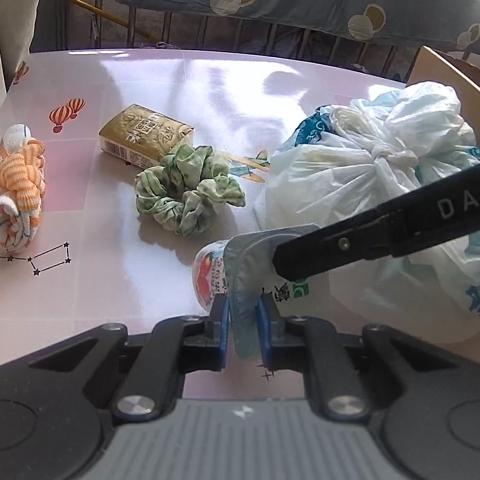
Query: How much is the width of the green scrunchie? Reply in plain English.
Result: The green scrunchie measures 7.7 cm across.
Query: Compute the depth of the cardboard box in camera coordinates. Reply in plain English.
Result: In camera coordinates, the cardboard box has a depth of 32.0 cm.
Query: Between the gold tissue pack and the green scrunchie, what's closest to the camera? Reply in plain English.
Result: Of the green scrunchie and the gold tissue pack, the one nearer the lens is the green scrunchie.
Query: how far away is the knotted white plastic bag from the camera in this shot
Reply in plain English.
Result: The distance between the lens and the knotted white plastic bag is 24.3 cm.
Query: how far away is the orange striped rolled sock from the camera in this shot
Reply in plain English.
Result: From the lens, the orange striped rolled sock is about 21.9 cm away.
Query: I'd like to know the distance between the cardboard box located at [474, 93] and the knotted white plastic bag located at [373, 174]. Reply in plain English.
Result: Straight-line distance, the cardboard box to the knotted white plastic bag: 21.2 cm.
